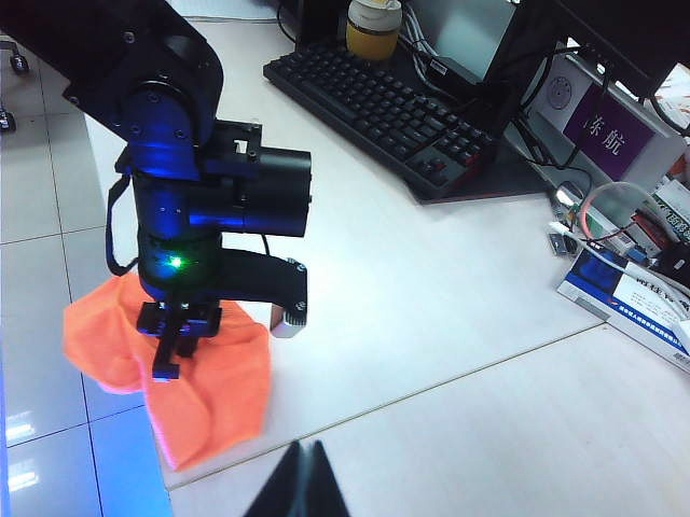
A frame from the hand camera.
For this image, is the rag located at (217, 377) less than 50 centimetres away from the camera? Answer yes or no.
yes
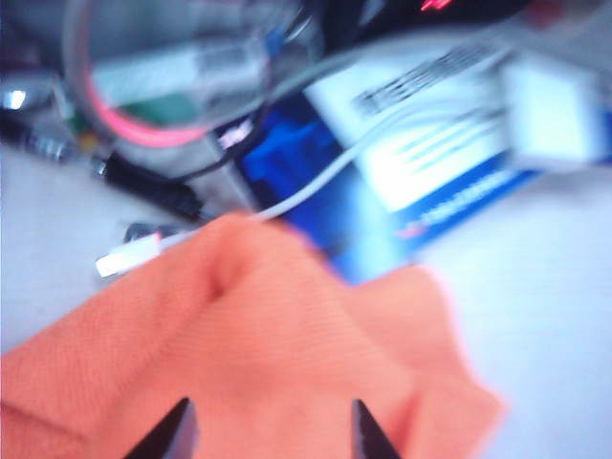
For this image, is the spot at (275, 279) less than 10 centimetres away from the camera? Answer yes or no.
no
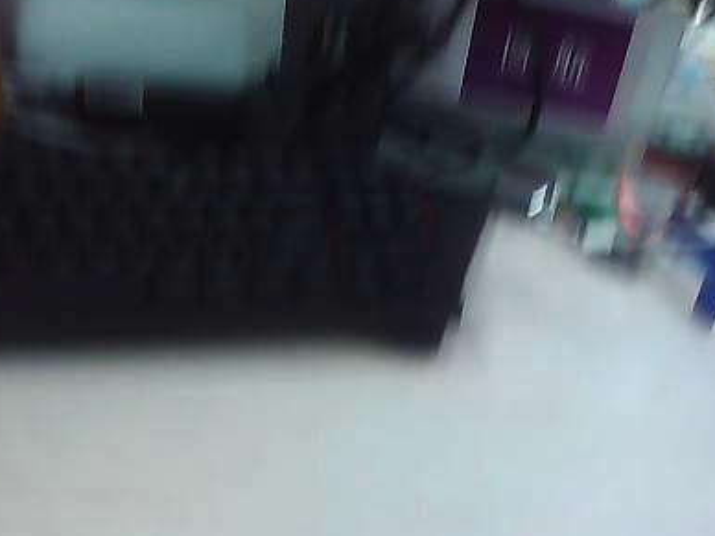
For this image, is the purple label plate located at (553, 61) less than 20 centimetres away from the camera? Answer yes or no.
no
